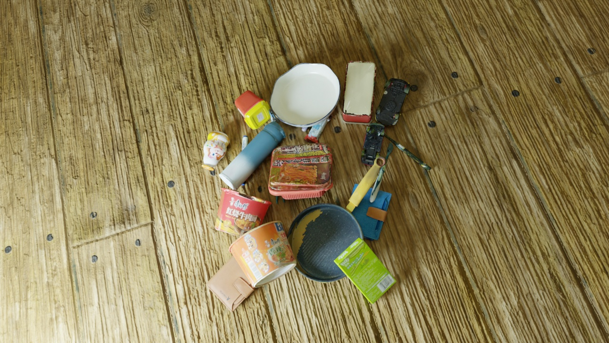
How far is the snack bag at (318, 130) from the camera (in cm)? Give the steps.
Edge pixels: (329, 115), (314, 143)
Real span across the view ≈ 8.7 cm
Span in pixels = √((329 - 314)² + (143 - 115)²) = 32 px
Focal length ≈ 440 px
Depth = focal length × real span / span in pixels = 440 × 8.7 / 32 = 119.6 cm
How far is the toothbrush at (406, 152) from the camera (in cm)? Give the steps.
Edge pixels: (384, 134), (430, 170)
Real span across the view ≈ 15.8 cm
Span in pixels = √((430 - 384)² + (170 - 134)²) = 58 px
Depth = focal length × real span / span in pixels = 440 × 15.8 / 58 = 119.9 cm
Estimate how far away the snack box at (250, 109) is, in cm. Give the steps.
Edge pixels: (243, 92), (264, 124)
Real span across the view ≈ 10.8 cm
Span in pixels = √((264 - 243)² + (124 - 92)²) = 38 px
Depth = focal length × real span / span in pixels = 440 × 10.8 / 38 = 125.1 cm
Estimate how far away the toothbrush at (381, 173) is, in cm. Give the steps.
Edge pixels: (390, 144), (371, 202)
Real span across the view ≈ 16.4 cm
Span in pixels = √((390 - 371)² + (202 - 144)²) = 61 px
Depth = focal length × real span / span in pixels = 440 × 16.4 / 61 = 118.3 cm
